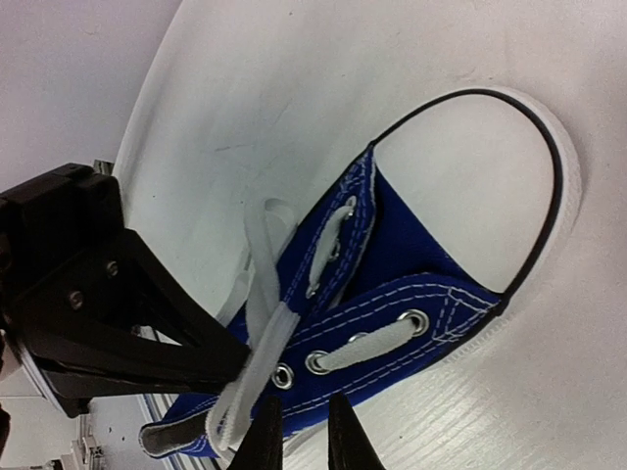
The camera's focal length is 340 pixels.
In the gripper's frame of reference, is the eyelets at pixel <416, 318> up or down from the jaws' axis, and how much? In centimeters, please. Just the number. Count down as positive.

-2.4

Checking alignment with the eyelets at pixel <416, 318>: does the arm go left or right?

right

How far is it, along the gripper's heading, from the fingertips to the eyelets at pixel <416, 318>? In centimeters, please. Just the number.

1.2

